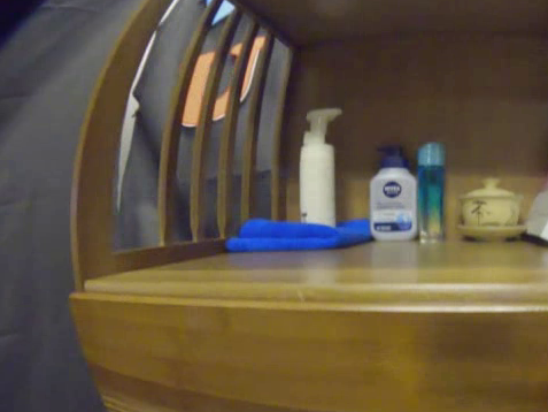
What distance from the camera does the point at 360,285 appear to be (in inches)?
6.27

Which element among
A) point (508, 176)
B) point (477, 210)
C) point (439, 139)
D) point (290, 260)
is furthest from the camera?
point (439, 139)

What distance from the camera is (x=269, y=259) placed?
1.034 feet

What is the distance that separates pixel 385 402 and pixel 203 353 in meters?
0.102

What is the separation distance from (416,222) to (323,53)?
0.353m

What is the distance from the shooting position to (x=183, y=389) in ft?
0.643

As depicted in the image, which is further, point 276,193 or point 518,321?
point 276,193

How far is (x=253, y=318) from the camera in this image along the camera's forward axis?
17.1cm

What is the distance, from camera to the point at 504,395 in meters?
0.110

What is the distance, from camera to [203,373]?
7.34 inches

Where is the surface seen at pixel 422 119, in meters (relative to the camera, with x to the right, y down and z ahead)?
(0.190, -0.143, 0.475)

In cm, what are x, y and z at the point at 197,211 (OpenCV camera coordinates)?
(-8.5, 0.2, 39.2)

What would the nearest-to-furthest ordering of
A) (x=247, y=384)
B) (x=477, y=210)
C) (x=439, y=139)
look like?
(x=247, y=384) < (x=477, y=210) < (x=439, y=139)

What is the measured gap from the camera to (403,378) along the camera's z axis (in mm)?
132

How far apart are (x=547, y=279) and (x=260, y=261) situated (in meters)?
0.217

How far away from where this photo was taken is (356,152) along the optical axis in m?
0.516

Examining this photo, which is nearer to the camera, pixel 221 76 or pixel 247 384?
pixel 247 384

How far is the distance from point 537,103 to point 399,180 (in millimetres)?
232

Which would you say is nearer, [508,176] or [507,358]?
[507,358]

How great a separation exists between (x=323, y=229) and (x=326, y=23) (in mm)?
355

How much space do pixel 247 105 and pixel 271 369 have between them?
408 mm

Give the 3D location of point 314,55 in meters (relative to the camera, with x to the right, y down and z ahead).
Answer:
(0.031, -0.278, 0.564)

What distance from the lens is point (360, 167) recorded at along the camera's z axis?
51.2 centimetres
